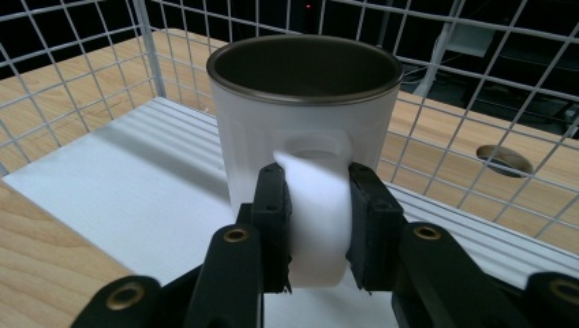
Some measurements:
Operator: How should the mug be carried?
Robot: Grip firmly and keep it level.
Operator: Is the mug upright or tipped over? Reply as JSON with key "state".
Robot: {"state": "upright"}
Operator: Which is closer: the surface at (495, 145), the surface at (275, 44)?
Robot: the surface at (275, 44)
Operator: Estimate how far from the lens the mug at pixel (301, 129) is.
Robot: 3.6 inches
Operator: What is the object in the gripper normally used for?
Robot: Holding drinks.
